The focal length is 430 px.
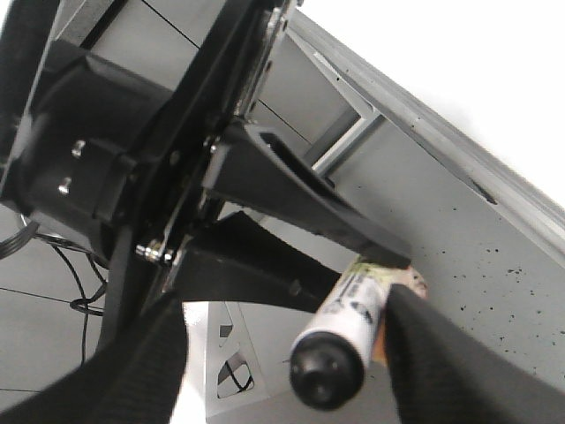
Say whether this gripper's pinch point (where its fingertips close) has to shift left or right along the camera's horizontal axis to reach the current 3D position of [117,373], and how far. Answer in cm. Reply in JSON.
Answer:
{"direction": "left", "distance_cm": 3.0}

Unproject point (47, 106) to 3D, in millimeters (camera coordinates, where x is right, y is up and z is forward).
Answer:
(-75, 30, 137)

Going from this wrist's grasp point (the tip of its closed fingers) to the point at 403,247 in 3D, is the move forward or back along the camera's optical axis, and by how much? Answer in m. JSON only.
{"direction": "forward", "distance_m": 0.028}

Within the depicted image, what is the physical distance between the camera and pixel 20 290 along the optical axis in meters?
1.085

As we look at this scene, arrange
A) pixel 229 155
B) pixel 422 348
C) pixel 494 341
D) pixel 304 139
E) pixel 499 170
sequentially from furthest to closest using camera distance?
pixel 304 139
pixel 494 341
pixel 499 170
pixel 229 155
pixel 422 348

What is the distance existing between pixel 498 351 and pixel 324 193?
104.7 cm

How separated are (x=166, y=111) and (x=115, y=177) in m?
0.026

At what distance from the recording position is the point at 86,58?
141 mm

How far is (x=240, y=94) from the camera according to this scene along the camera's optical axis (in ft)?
0.502

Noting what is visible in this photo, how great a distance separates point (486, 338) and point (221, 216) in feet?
3.422

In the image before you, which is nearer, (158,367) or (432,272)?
(158,367)

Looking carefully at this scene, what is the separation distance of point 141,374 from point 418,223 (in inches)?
48.97

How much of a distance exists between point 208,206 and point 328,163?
130.9 centimetres

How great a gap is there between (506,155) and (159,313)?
20.9 cm

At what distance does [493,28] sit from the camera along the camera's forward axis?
8.71 inches

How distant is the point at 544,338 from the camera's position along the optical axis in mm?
965

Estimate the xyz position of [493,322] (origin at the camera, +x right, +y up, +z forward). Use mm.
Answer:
(498, -288, 1045)

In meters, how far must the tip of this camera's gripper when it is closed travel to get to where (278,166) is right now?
0.049

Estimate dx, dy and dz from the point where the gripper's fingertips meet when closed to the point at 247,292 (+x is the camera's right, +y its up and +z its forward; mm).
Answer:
(-15, -2, 47)

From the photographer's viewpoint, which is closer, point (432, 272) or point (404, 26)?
point (404, 26)

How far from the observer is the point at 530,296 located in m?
1.023

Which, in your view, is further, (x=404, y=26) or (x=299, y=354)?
(x=404, y=26)

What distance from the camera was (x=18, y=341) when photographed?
1.176m

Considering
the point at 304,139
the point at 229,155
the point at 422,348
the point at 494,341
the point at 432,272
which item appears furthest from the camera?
the point at 304,139

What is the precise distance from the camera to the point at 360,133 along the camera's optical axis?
1.429 metres

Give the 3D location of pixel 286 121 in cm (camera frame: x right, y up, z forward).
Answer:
(0.1, 24.3, 129.0)

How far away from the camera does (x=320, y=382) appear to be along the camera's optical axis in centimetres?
9.2
